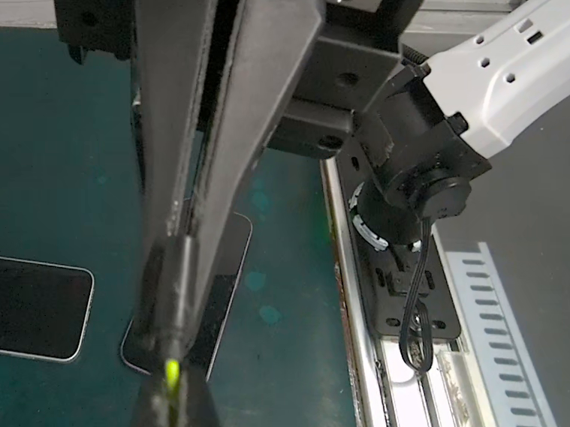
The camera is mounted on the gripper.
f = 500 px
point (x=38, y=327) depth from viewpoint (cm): 39.2
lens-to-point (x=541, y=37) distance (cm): 34.8
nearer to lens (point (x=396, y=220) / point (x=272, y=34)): point (x=272, y=34)
